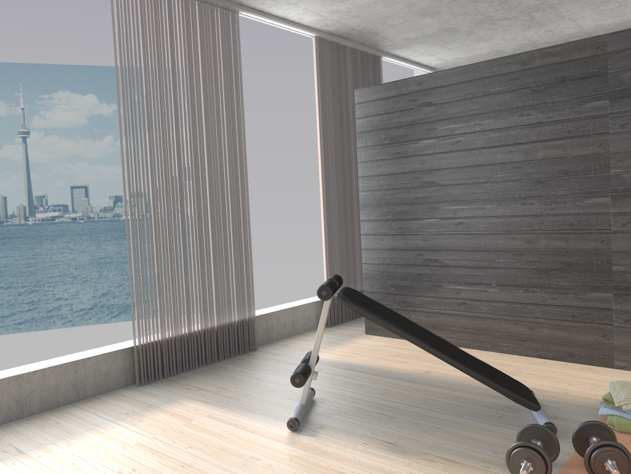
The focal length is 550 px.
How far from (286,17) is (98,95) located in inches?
1168

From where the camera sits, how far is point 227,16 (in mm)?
4257

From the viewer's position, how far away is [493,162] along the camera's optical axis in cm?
398

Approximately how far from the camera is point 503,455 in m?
2.43

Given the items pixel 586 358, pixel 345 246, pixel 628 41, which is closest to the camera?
pixel 628 41

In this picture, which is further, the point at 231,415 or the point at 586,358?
the point at 586,358

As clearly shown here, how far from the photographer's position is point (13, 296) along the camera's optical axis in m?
30.0

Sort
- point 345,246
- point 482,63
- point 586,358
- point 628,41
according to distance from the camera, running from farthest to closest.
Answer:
1. point 345,246
2. point 482,63
3. point 586,358
4. point 628,41

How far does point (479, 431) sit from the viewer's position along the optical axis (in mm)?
2694

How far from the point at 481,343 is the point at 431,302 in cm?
50

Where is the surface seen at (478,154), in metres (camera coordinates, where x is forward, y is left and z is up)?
(4.05, -1.21, 0.61)

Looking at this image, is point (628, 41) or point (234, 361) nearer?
point (628, 41)

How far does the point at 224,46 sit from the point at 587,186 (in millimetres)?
2826

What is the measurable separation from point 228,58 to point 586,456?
140 inches

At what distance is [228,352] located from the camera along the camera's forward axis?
4.26 m

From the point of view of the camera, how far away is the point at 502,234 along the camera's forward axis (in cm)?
398

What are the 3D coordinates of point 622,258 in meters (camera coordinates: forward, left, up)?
(3.48, -1.95, -0.14)

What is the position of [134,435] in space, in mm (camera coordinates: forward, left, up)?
(2859, 949, -1037)

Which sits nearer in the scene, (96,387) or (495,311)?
(96,387)

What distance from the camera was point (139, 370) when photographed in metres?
3.76

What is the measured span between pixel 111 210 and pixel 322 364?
30.0 metres

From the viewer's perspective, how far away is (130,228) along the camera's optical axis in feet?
12.0

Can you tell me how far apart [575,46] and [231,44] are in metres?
2.48
